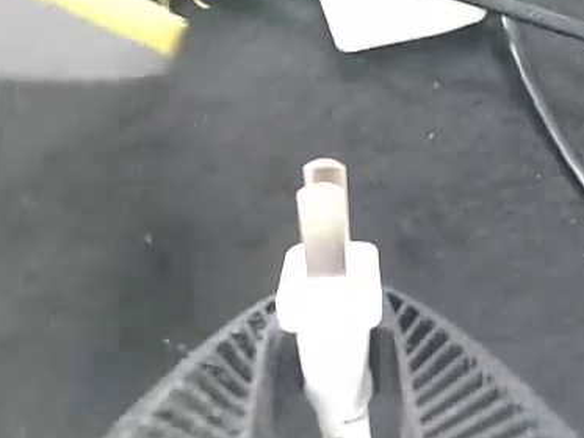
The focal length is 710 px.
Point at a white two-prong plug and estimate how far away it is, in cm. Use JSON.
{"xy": [329, 291], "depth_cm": 11.8}
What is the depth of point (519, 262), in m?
0.196
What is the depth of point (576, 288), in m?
0.194
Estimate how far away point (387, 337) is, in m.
0.116
